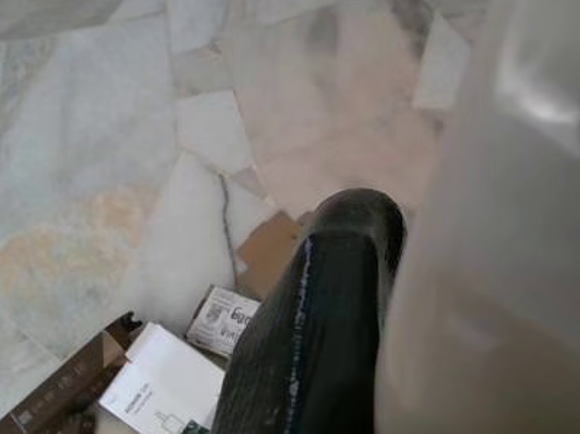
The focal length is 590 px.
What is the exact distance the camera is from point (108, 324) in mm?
826

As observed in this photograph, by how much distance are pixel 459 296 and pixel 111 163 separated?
0.941 m

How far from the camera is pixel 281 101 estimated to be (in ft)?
3.225

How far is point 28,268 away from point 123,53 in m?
0.423

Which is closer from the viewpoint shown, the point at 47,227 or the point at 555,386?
the point at 555,386

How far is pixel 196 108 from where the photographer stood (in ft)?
3.267

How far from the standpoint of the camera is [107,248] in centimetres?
88.3

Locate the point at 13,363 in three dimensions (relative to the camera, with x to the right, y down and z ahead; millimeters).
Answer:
(-356, 189, 813)

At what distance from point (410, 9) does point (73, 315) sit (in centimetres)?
76.5

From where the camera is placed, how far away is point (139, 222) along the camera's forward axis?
2.944 ft

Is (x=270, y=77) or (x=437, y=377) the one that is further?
(x=270, y=77)

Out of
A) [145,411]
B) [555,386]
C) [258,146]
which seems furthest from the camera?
[258,146]

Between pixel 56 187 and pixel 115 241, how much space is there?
0.146 meters

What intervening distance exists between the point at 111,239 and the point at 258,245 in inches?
8.53

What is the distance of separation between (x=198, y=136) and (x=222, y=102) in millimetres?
75

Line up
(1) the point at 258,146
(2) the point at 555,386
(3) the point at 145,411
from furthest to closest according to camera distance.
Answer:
(1) the point at 258,146, (3) the point at 145,411, (2) the point at 555,386

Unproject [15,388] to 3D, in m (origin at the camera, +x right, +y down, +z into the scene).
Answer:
(-0.347, 0.217, 0.797)

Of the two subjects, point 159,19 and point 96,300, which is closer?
point 96,300

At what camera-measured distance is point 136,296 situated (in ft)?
2.756

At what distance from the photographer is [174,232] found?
2.893 feet

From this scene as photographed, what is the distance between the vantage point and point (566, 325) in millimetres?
64

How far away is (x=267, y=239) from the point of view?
856 mm

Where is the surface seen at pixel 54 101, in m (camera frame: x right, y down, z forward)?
(-0.395, -0.197, 1.035)
